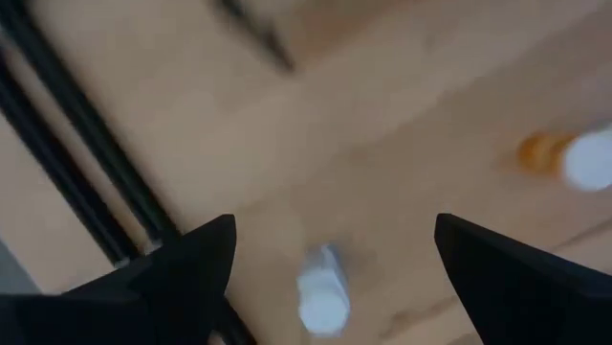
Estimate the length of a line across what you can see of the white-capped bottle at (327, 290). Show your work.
True size ≈ 4.0 cm
Opposite edges: (298, 292), (347, 289)
Apparent size = √((347 − 298)² + (292 − 289)²) = 49 px
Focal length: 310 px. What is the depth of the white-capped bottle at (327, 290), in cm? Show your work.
Depth = focal length × true size ÷ apparent size = 310 × 4.0 ÷ 49 = 25.3 cm
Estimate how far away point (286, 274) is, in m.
0.331
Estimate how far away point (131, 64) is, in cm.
30.1
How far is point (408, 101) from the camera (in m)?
0.296
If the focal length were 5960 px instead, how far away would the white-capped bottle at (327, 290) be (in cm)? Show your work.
Depth = focal length × true size ÷ apparent size = 5960 × 4.0 ÷ 49 = 486.5 cm
